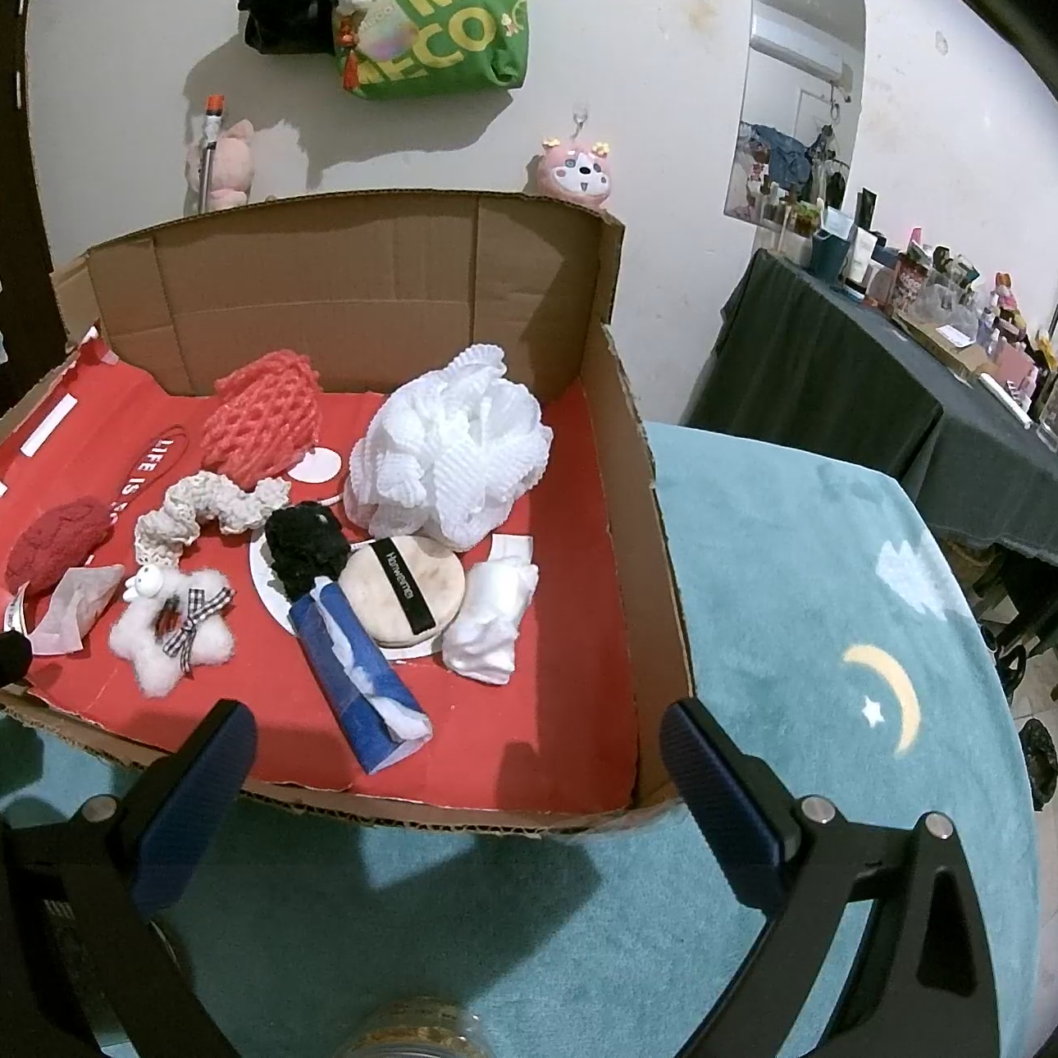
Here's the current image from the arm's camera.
(1) Is the white folded cloth near (493, 620) too wide for fingers limited to a 4 cm opening?
Solution: no
(2) To put the white folded cloth near (493, 620) where the black scrunchie is, should it go right or left in the photo?
Solution: left
(3) Tell me: right or left, which way does the blue tissue pack have to move to be centred across the width of the photo?
Solution: right
(4) How should the blue tissue pack near (362, 690) be displaced, using the camera's left/right, up/down and forward/back directions, so that it sits where the round beige powder puff near (403, 595) is?
Solution: 1 cm right, 3 cm up and 3 cm forward
